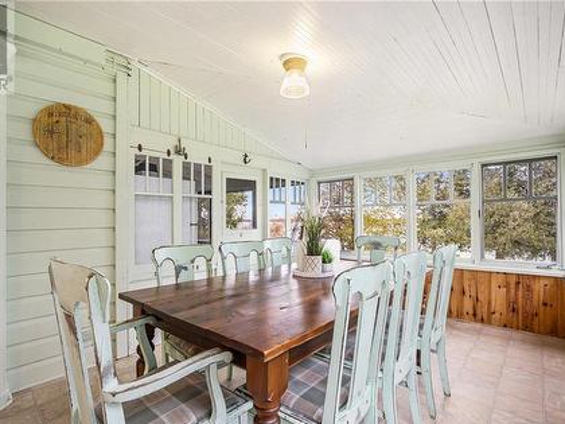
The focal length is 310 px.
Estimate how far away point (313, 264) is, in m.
2.387
